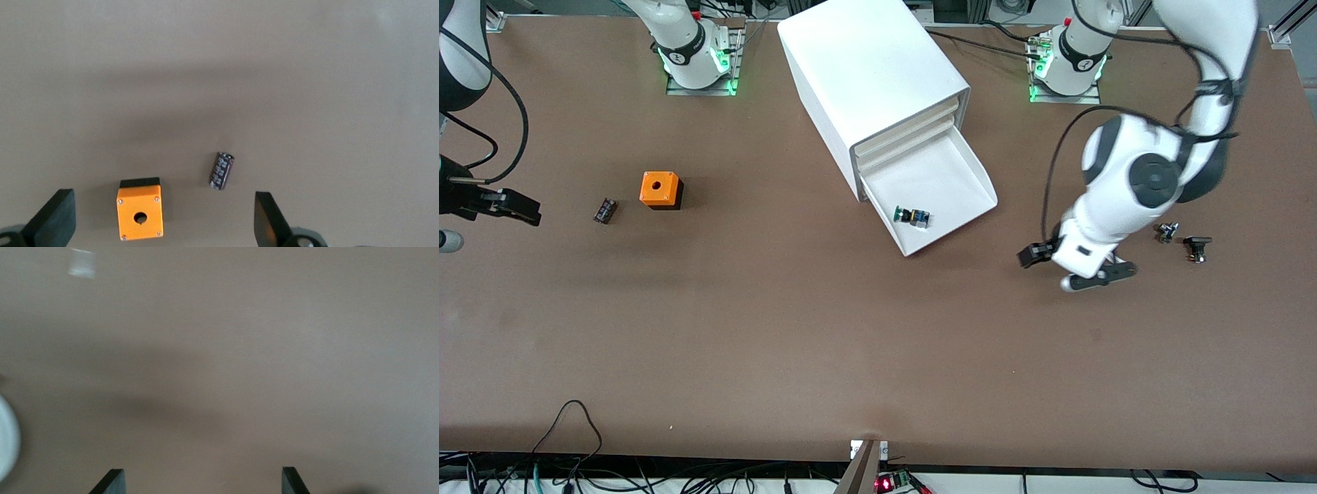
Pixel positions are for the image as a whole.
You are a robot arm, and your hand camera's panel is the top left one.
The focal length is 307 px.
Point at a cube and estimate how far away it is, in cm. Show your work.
Pixel: (140, 210)
Edge pixels: (137, 179), (141, 239)
Apparent span = sqrt((141 - 137)^2 + (239 - 179)^2) = 60 px
Physical span ≈ 9.8 cm
Depth = focal length * physical span / apparent span = 307 * 9.8 / 60 = 50.1 cm
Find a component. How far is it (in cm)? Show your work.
Pixel: (221, 170)
Edge pixels: (214, 189), (226, 152)
Apparent span = sqrt((226 - 214)^2 + (189 - 152)^2) = 39 px
Physical span ≈ 6.8 cm
Depth = focal length * physical span / apparent span = 307 * 6.8 / 39 = 53.5 cm
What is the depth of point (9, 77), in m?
0.495
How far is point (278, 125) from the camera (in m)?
0.566
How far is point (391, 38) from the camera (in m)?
0.561
